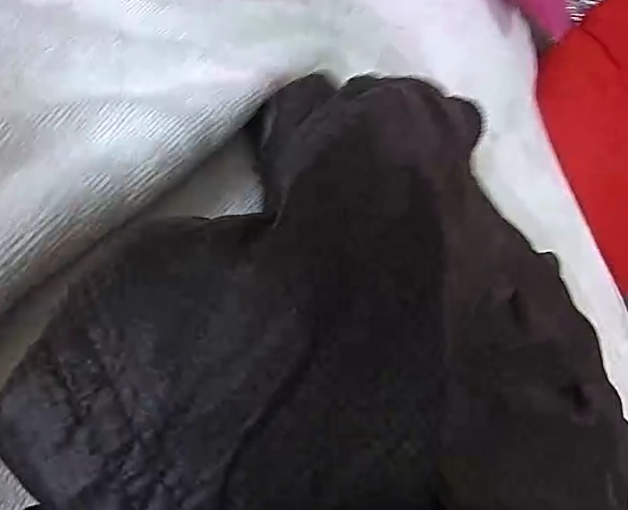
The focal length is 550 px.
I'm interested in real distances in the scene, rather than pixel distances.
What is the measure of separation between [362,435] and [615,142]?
817mm

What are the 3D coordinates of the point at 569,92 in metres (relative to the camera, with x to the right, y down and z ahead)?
(0.371, -0.240, 0.708)

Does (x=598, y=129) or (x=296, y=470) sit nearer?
(x=296, y=470)

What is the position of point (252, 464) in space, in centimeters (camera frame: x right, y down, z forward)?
(-1.0, 3.5, 8.8)

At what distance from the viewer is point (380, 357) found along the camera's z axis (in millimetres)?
103

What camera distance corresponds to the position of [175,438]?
8.5cm

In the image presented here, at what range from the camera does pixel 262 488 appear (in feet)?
0.285

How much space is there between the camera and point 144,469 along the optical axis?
0.081m

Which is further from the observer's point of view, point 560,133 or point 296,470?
point 560,133

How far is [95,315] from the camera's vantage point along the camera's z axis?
0.289 ft

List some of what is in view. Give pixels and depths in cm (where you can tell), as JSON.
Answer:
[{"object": "red cushion", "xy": [626, 128], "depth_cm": 74.2}, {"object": "black garment", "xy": [342, 324]}]

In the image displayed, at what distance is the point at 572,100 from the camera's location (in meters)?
0.711

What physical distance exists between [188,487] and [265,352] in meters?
0.027

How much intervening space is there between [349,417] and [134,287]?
45mm

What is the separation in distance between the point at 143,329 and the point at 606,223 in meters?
0.832

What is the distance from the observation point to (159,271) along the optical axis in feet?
0.317

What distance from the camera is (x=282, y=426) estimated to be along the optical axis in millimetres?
92
